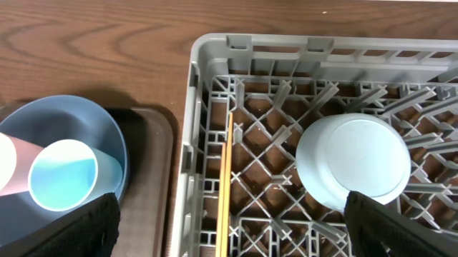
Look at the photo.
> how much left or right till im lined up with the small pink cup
Left by 9.4 inches
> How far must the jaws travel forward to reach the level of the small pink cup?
6.1 inches
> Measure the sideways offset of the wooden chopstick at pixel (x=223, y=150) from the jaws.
Left by 0.2 inches
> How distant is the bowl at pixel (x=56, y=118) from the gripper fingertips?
14.2 inches
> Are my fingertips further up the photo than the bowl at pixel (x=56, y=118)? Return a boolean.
False
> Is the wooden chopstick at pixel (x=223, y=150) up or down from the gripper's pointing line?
Down
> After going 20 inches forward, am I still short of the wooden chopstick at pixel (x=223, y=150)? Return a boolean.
False
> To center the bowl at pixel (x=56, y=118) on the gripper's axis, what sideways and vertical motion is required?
Left by 10.1 inches; down by 2.3 inches
